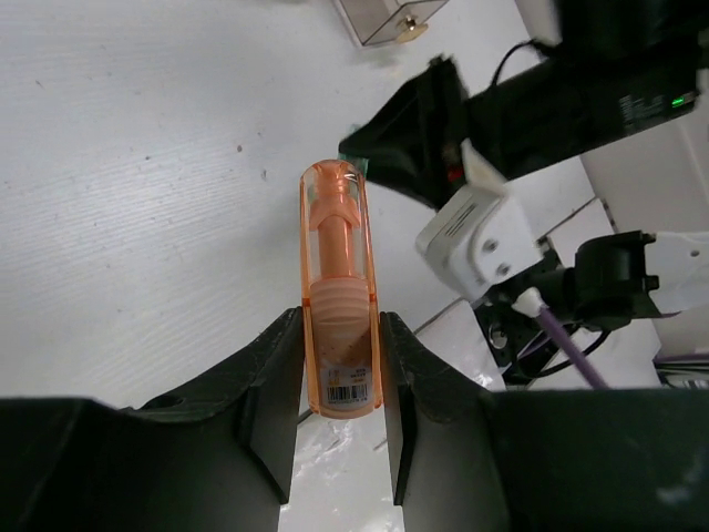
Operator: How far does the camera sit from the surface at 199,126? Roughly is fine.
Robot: 0.33 metres
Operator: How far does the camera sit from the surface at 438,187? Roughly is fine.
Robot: 0.25 metres
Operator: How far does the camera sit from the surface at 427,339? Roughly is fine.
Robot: 0.42 metres
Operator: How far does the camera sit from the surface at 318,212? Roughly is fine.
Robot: 0.14 metres
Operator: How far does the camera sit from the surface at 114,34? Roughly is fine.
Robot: 0.30 metres
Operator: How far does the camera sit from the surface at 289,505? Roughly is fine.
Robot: 0.07 metres
